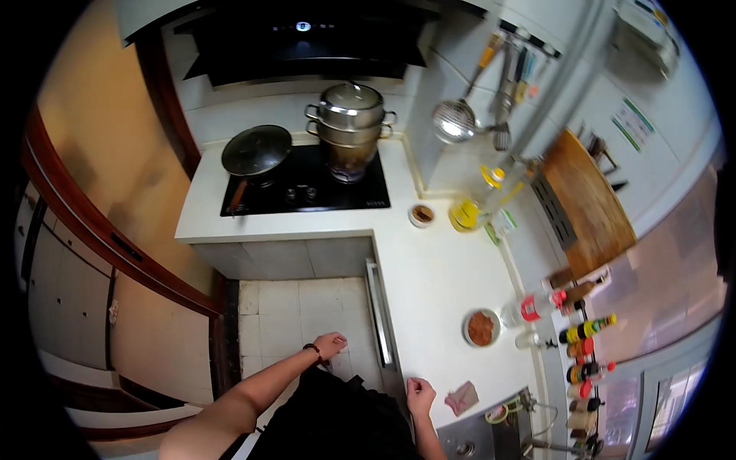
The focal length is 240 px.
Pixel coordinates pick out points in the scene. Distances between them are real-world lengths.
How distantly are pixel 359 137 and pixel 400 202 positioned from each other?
34.0 cm

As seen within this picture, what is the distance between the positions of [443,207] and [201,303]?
1.513 m

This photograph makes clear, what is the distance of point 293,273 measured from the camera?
1375 mm

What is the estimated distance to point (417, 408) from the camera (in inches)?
18.84

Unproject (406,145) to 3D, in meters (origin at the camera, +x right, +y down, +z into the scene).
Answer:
(0.176, -0.429, 1.215)

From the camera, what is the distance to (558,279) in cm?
73.1

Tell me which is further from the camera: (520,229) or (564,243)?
(520,229)

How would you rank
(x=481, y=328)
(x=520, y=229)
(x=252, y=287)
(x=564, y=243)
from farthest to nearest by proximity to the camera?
(x=252, y=287) → (x=520, y=229) → (x=481, y=328) → (x=564, y=243)

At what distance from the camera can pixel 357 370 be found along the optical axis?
50.65 inches

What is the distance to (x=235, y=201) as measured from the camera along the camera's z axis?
2.405ft

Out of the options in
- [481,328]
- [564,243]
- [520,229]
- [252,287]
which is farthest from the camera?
[252,287]

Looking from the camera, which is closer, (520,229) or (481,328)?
(481,328)

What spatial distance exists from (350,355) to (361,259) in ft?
2.182

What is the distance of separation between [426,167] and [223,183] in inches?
38.09

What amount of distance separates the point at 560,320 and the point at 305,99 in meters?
1.497

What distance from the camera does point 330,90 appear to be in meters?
0.770

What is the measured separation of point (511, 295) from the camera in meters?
0.844

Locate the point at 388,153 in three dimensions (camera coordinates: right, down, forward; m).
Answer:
(0.076, -0.363, 1.169)

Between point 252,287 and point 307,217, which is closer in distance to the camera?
point 307,217

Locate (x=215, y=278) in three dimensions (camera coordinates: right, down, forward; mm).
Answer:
(-1024, 349, 1246)

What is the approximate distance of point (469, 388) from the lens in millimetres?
649

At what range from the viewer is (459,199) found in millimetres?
1015

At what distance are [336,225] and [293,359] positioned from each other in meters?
0.594
